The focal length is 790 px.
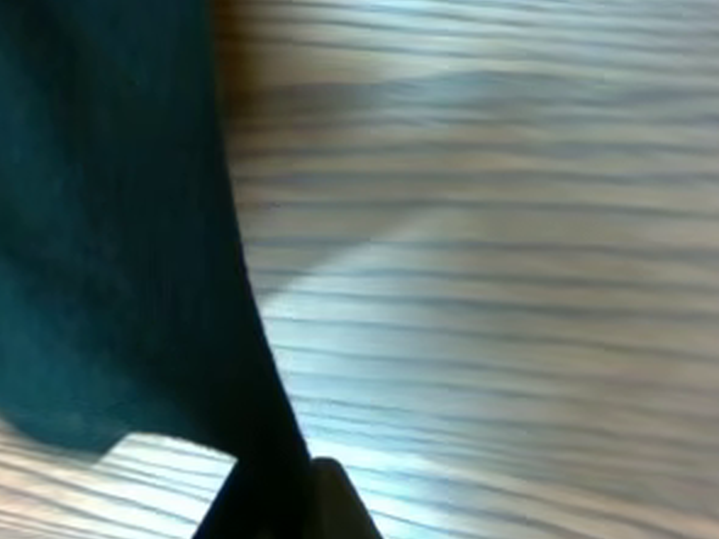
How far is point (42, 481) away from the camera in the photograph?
278 mm

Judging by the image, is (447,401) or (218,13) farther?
(447,401)

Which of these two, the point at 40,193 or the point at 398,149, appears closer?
the point at 398,149

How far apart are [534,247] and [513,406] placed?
4.9cm

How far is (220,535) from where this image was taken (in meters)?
0.07

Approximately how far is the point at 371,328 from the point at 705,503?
0.359 feet

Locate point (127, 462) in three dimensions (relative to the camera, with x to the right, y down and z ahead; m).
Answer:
(-0.080, 0.066, 0.271)

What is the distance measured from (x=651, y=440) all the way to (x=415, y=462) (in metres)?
0.07

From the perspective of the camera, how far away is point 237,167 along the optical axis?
0.23m

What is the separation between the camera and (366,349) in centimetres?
24.7

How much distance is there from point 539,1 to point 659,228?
0.07 metres

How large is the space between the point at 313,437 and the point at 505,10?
142 mm

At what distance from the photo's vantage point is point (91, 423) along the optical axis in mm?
271

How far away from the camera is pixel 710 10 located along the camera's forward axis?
20.7 cm

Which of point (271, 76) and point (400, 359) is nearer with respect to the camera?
point (271, 76)

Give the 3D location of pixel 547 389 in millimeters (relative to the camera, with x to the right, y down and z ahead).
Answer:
(54, 35, 243)

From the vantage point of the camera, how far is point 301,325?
0.25 metres

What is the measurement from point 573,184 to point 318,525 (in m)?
0.17

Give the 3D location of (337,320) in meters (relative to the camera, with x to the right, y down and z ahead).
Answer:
(-0.007, 0.015, 0.245)

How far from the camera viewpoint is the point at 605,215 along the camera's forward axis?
0.741 ft

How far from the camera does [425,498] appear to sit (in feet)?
0.85
